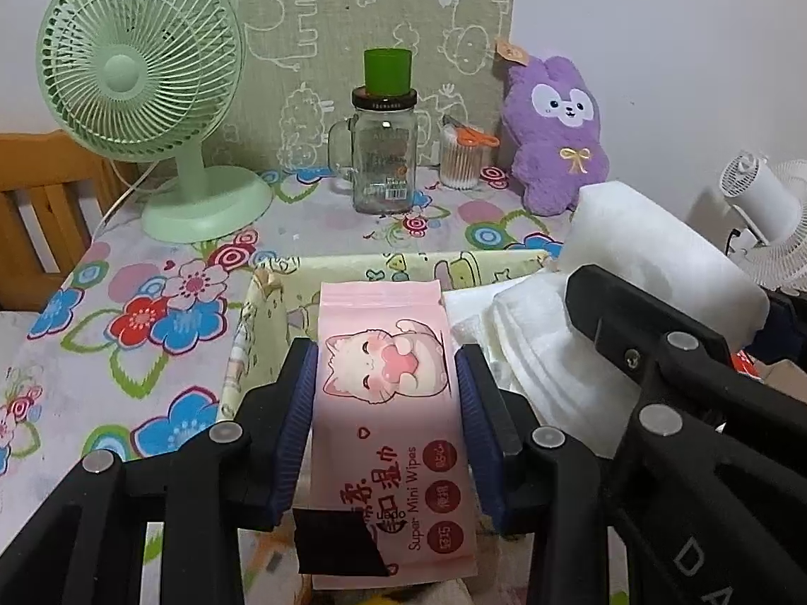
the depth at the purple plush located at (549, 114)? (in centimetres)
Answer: about 49.8 centimetres
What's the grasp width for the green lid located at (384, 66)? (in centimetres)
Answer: about 4.9 centimetres
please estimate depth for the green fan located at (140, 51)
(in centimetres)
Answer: about 30.5 centimetres
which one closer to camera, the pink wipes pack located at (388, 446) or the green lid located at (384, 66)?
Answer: the pink wipes pack
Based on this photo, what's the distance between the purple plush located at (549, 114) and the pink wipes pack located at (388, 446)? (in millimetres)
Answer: about 494 millimetres
